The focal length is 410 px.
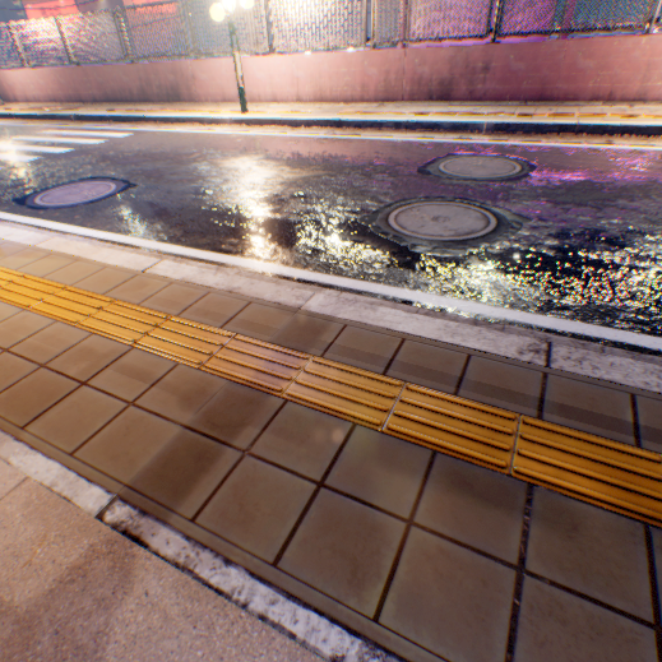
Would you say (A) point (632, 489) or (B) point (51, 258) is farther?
(B) point (51, 258)

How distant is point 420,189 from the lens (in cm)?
505

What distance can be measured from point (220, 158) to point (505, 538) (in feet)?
23.3

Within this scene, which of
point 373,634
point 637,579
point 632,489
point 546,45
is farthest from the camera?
point 546,45

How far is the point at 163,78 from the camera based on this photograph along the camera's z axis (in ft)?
38.3

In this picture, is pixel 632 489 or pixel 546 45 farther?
pixel 546 45

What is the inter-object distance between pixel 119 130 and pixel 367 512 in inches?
452

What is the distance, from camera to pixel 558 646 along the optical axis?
3.63 feet

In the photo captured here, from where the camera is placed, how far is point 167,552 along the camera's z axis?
1326 mm

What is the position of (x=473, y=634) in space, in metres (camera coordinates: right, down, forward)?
(0.39, 0.84, 1.13)

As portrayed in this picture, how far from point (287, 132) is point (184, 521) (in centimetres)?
859

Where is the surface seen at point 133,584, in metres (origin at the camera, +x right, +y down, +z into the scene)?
(-0.63, 0.80, 1.25)

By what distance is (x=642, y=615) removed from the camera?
1161 millimetres

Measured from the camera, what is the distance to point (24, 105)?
14456mm

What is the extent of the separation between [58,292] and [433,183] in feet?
14.2

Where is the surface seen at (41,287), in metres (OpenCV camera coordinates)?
(-2.12, -0.32, 2.91)

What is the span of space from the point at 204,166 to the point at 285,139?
6.91ft

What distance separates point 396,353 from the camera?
2146 mm

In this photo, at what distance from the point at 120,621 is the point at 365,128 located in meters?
8.53

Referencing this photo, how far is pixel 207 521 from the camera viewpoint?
55.7 inches

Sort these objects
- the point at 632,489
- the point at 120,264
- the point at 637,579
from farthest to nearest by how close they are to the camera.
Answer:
the point at 120,264
the point at 632,489
the point at 637,579

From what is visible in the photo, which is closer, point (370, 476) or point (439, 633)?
point (439, 633)

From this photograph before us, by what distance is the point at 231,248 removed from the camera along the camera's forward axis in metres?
3.87
